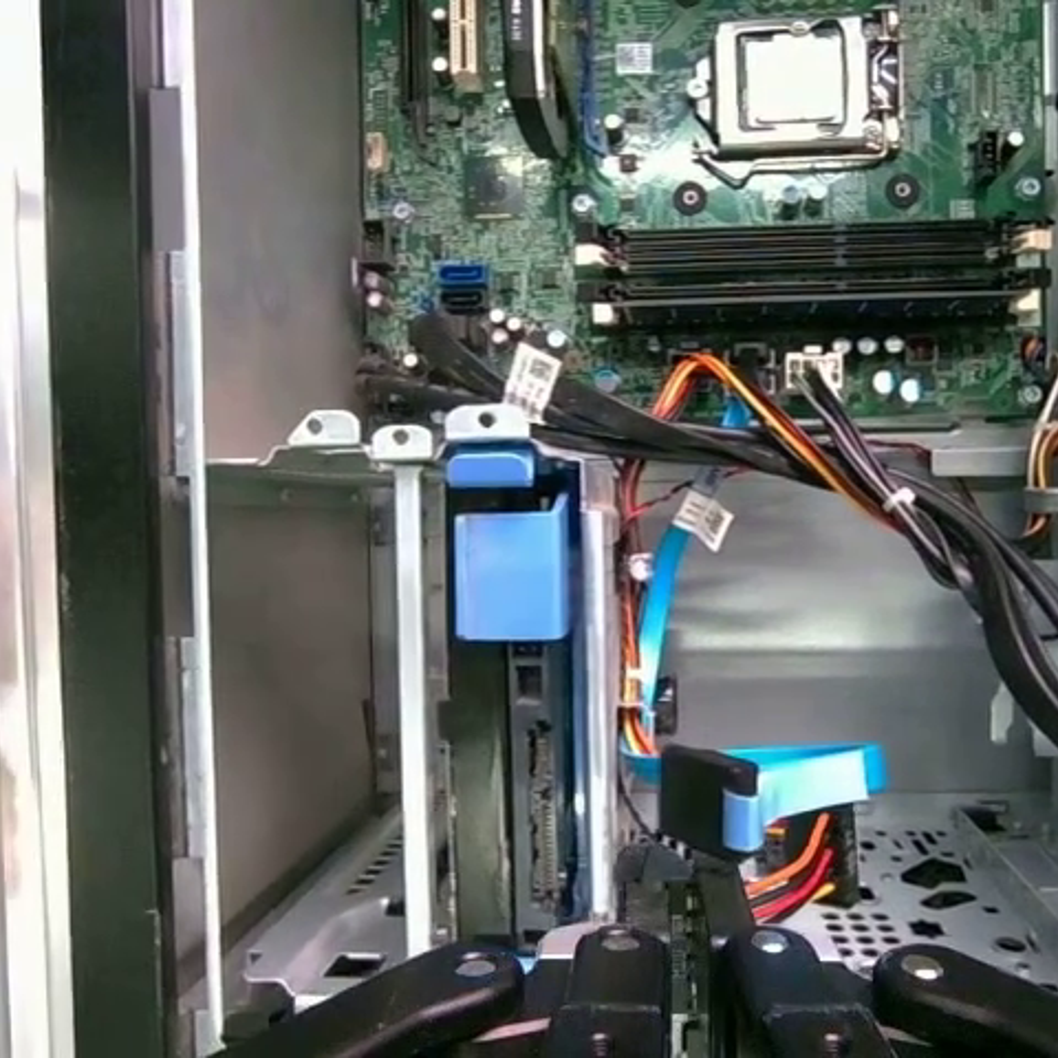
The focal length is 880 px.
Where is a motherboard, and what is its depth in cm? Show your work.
Location: (774, 186)
Edges: (364, 211), (1045, 211)
Apparent size = 1045 − 364 = 681 px
True size ≈ 24.3 cm
Distance = focal length × true size ÷ apparent size = 880 × 24.3 ÷ 681 = 31.4 cm
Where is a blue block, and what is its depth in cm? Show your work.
Location: (510, 552)
Edges: (512, 512), (512, 640)
Apparent size = 640 − 512 = 128 px
True size ≈ 2.6 cm
Distance = focal length × true size ÷ apparent size = 880 × 2.6 ÷ 128 = 17.9 cm
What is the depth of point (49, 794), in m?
0.356
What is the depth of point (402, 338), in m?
0.319
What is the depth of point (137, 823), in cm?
16.8
